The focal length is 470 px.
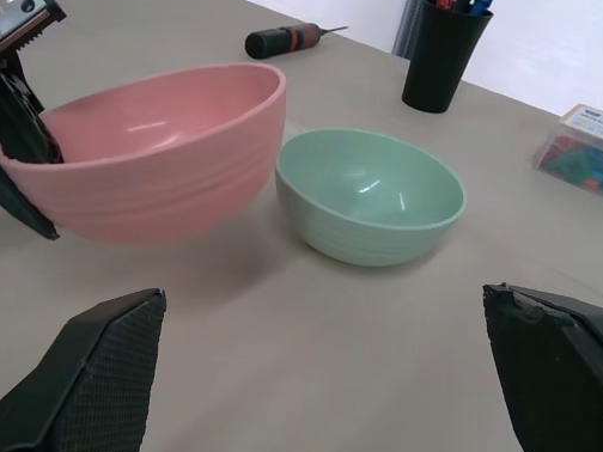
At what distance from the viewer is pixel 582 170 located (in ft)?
1.63

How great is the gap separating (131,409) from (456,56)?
566 millimetres

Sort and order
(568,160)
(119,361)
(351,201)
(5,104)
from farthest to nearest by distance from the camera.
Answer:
(568,160), (351,201), (5,104), (119,361)

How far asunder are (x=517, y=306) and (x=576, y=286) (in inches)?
12.64

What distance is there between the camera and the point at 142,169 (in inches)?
6.90

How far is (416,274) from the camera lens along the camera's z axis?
0.33 meters

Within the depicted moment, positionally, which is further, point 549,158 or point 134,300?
point 549,158

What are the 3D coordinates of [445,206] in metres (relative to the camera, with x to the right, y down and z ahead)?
(0.100, -0.013, 0.336)

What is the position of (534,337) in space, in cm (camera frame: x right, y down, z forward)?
(3.9, 1.9, 8.0)

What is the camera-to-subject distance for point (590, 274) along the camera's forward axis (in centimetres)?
37.8

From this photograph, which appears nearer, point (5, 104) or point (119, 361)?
point (119, 361)

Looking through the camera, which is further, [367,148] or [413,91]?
[413,91]

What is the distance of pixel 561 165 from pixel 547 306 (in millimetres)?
489

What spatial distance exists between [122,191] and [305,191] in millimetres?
187

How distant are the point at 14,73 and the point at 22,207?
0.217 ft

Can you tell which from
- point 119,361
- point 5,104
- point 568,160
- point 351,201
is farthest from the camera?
point 568,160

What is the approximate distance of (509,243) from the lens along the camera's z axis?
0.39 meters

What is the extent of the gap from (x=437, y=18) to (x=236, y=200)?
430 mm

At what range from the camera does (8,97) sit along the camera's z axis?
0.690 feet

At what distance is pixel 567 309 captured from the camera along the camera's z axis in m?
0.08

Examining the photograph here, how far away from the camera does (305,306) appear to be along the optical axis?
28.6 centimetres

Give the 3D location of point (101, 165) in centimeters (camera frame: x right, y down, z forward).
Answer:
(-7.4, -2.2, 17.1)

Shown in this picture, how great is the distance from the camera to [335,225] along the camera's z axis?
0.28 meters
